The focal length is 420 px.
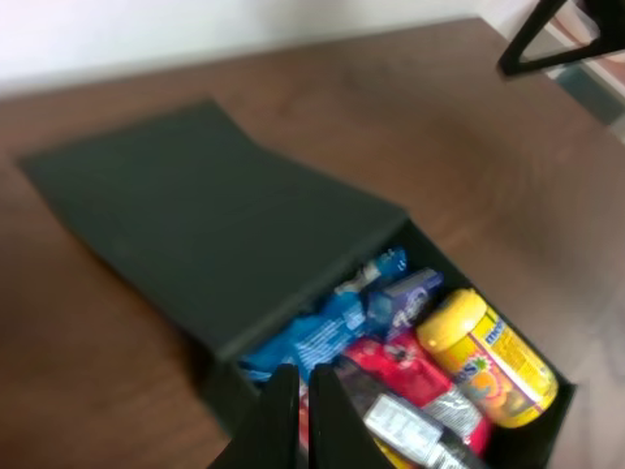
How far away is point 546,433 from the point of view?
28.7 cm

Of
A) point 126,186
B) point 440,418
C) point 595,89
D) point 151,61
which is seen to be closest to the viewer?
point 440,418

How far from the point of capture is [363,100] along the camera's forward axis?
58.3 cm

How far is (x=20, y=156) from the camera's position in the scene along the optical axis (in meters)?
0.342

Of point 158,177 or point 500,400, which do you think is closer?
point 500,400

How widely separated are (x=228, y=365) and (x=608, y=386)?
42.5 cm

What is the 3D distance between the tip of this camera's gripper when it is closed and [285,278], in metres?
0.197

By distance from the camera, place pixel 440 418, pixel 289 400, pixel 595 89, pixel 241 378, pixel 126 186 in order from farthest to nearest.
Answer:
1. pixel 595 89
2. pixel 126 186
3. pixel 440 418
4. pixel 241 378
5. pixel 289 400

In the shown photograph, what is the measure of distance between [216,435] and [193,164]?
236mm

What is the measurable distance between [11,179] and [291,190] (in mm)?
227

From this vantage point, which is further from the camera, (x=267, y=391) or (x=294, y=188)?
(x=294, y=188)

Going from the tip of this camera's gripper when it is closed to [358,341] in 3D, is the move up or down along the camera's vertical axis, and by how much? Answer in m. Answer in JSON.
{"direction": "down", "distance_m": 0.047}

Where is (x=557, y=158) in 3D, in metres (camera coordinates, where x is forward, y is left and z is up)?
(0.707, -0.406, 0.126)

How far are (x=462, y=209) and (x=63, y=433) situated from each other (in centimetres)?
46.3

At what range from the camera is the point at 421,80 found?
0.681m

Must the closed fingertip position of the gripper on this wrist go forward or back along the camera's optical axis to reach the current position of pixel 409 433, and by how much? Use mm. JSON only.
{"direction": "forward", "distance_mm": 168}

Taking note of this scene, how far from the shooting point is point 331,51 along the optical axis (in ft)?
2.063

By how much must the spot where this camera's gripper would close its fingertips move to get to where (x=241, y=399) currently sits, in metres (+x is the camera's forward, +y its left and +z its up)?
(0.157, 0.039, -0.065)

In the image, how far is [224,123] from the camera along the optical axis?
0.452 metres

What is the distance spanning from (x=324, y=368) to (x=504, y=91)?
82.5 centimetres

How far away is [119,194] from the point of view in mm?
350

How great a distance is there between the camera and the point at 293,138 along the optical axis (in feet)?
1.588

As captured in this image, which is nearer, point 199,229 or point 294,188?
point 199,229

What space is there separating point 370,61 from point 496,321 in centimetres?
47.8

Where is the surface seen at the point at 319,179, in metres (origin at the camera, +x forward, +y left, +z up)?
(0.394, -0.006, 0.051)

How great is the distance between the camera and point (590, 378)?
446mm

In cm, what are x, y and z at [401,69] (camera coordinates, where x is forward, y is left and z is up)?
(67.7, -14.2, 26.3)
